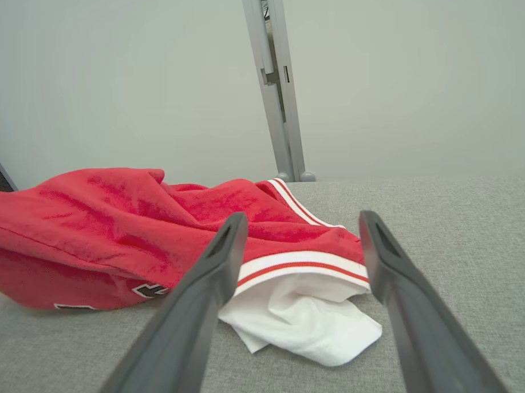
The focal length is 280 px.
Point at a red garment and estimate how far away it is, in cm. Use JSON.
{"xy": [75, 242], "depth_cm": 21.1}
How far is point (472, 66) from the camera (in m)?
0.555
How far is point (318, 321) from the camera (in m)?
0.190
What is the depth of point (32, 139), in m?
0.853
